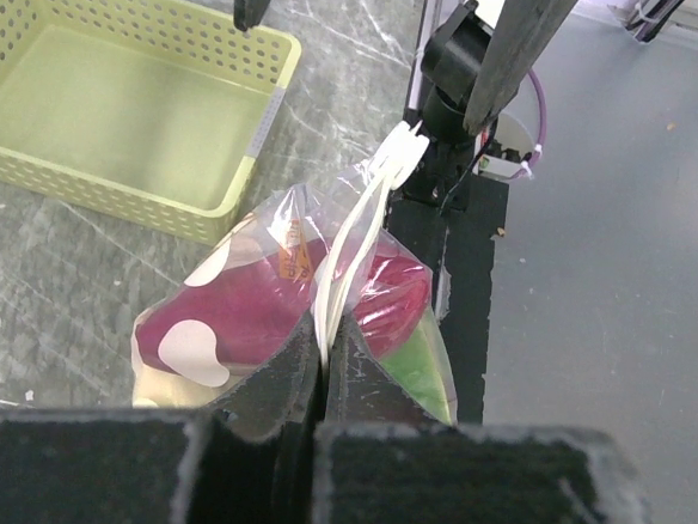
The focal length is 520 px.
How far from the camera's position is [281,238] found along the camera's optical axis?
168 millimetres

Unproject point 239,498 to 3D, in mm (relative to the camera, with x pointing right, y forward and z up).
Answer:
(-9, 44, -20)

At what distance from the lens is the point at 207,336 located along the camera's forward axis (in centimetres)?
17.4

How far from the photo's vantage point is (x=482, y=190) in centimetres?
55.2

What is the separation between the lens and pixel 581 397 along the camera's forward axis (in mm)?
479

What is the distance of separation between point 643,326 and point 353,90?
399 mm

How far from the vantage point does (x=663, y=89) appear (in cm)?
66.5

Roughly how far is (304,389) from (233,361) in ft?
0.288

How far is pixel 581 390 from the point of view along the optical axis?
482 millimetres

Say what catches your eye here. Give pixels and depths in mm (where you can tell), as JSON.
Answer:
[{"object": "zipper", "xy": [337, 257]}, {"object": "food", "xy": [237, 312], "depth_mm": 170}]

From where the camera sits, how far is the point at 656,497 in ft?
1.488

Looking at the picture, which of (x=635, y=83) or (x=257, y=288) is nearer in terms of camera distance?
(x=257, y=288)

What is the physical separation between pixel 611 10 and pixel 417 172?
0.423 metres

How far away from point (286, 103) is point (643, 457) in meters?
0.498

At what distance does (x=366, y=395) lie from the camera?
0.283ft

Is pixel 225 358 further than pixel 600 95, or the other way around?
pixel 600 95

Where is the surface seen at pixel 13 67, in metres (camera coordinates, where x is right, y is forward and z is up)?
(-0.341, 0.522, 0.197)

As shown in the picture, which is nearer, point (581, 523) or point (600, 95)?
point (581, 523)
